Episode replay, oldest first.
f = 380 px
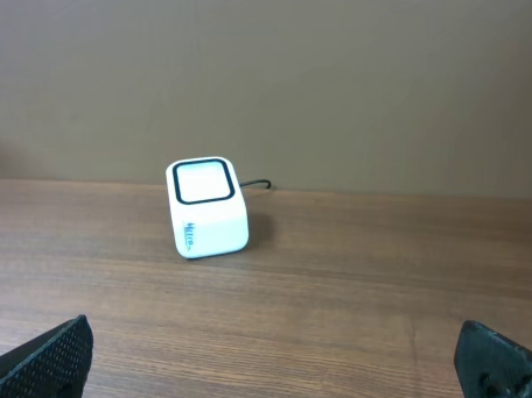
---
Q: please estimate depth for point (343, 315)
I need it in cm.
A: 36.8
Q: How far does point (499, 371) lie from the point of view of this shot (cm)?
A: 7.6
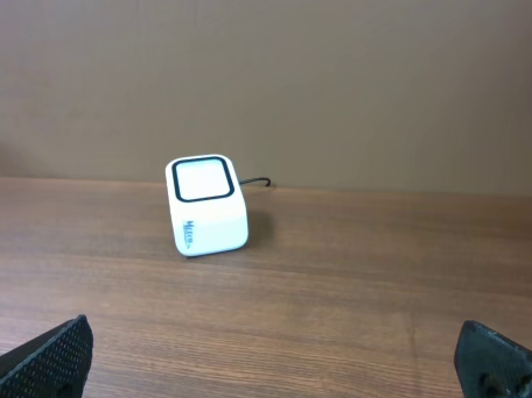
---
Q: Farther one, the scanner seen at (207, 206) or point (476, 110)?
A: point (476, 110)
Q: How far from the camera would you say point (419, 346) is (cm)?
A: 32.6
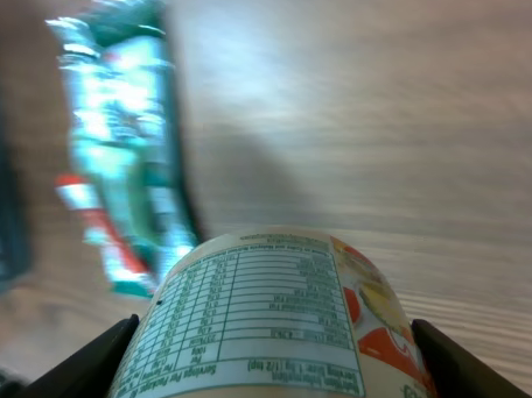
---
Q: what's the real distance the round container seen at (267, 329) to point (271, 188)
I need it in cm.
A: 25.3
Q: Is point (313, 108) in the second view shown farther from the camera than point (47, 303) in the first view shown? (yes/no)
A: yes
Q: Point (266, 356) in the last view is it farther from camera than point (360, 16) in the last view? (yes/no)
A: no
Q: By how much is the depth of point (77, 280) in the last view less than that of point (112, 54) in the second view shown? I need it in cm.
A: 9.3
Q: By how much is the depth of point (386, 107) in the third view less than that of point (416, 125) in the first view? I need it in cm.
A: 30.7
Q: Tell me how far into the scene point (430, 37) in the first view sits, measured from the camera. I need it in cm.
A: 50.7
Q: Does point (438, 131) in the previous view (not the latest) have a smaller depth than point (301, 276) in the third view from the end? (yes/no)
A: no
